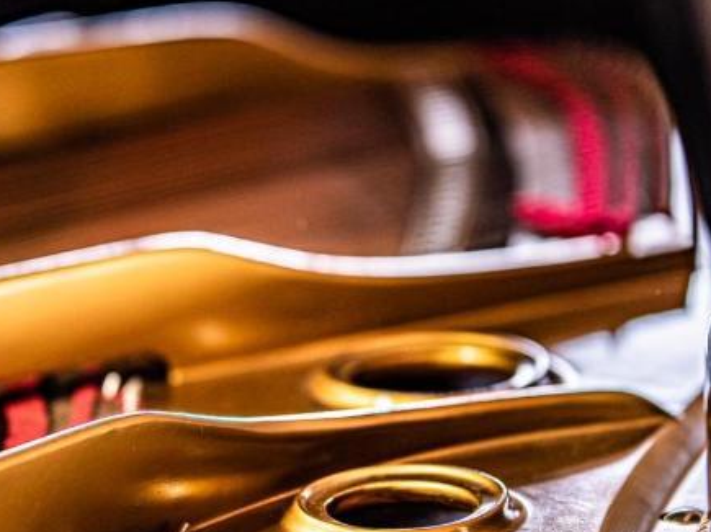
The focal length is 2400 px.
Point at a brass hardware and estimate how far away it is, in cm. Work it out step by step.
Pixel: (430, 369)
Opposite edges: (309, 384), (548, 354)
Size in pixels = sqrt((548 - 309)^2 + (384 - 354)^2) = 241 px
Real size ≈ 12.5 cm
Depth = focal length * real size / size in pixels = 2400 * 12.5 / 241 = 124.5 cm
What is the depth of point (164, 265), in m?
1.24
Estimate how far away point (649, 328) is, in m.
1.28
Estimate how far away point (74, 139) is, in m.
1.60
